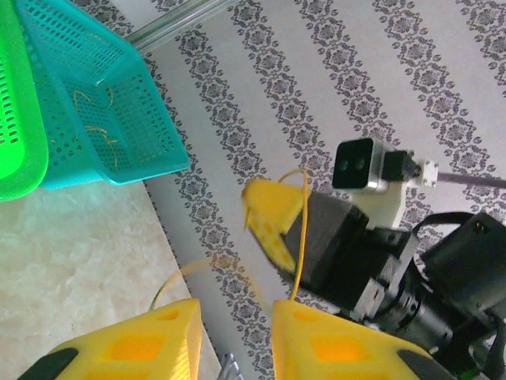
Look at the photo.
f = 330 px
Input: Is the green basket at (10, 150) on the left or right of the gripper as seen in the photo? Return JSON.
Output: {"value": "left"}
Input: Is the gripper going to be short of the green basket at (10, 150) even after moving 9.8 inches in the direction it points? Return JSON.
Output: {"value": false}
